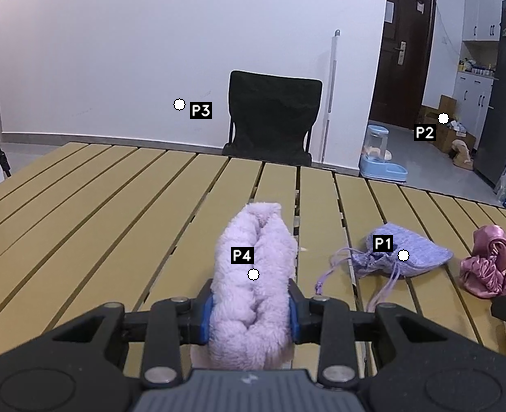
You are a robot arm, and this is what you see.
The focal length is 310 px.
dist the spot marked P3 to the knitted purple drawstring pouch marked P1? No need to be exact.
roughly 167 cm

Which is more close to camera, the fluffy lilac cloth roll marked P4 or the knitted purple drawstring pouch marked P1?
the fluffy lilac cloth roll

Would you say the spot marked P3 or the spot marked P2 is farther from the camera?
the spot marked P2

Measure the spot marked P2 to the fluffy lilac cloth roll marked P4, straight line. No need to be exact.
roughly 422 cm

